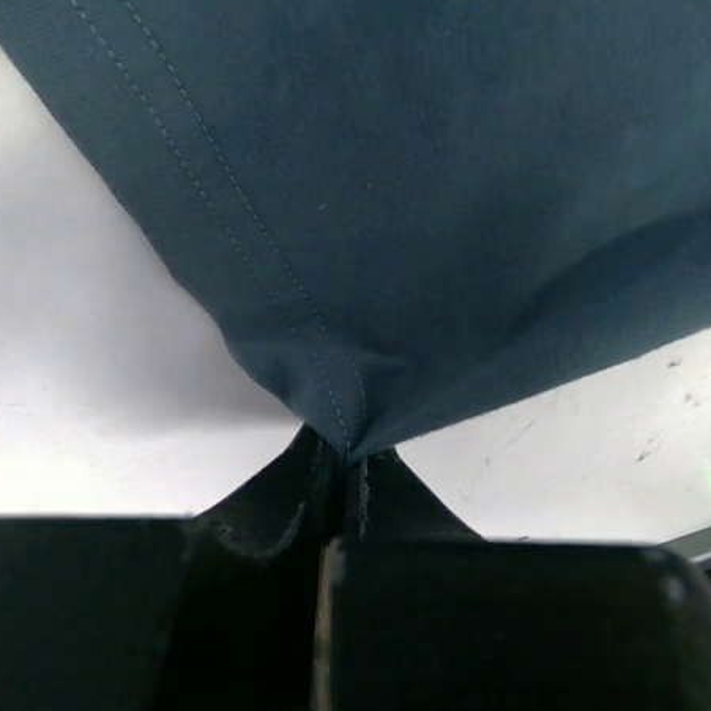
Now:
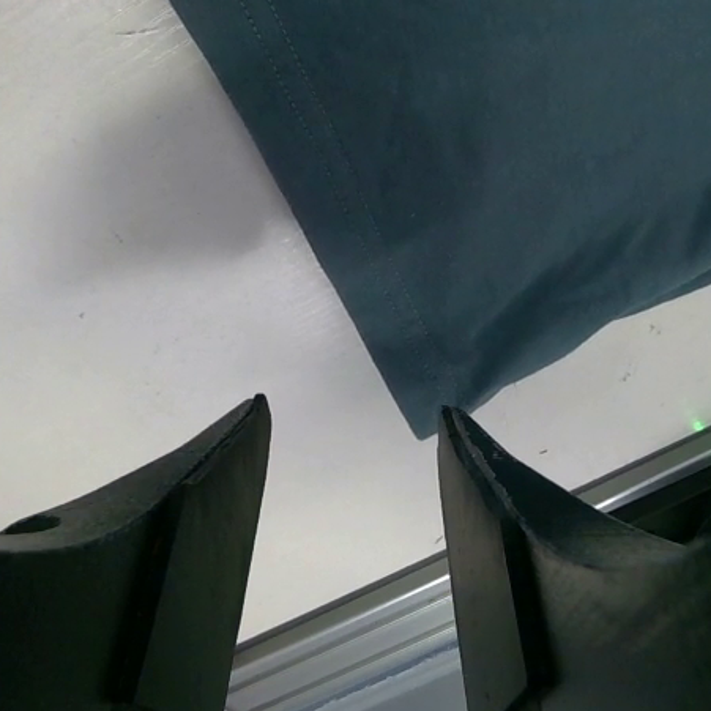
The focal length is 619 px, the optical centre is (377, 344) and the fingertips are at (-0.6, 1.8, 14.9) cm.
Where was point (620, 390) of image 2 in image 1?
[634, 471]
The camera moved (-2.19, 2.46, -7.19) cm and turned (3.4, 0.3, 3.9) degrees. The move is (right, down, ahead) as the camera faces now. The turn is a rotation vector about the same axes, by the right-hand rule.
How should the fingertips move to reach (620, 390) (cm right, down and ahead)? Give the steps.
In image 1: (634, 471)
Lens distortion: small
Without the rotation = (634, 471) rotated by (-3.4, -0.3, -3.9) degrees = (643, 491)
Disparity in y = 491 - 390 = 101 px
Pixels from centre = 491 - 344 = 147 px
Depth = (focal length × move down - pixels from centre × move ahead) / disparity = (619 × 2.46 - 147 × (-7.19)) / 101 = (1522.74 - (-1056.93)) / 101 = 2579.67 / 101 = 25.5 cm
Right of the camera = (x - centre x) × depth / focal length = (620 - 377) × 25.5 / 619 = 10.0 cm
Down from the camera = (y - centre y) × depth / focal length = (390 - 344) × 25.5 / 619 = 1.9 cm
Offset = (right, down, depth) - fingertips = (10.0, 1.9, 25.5) - (-0.6, 1.8, 14.9) = (10.6, 0.1, 10.6) cm
Would the fingertips close on that exact spot? no
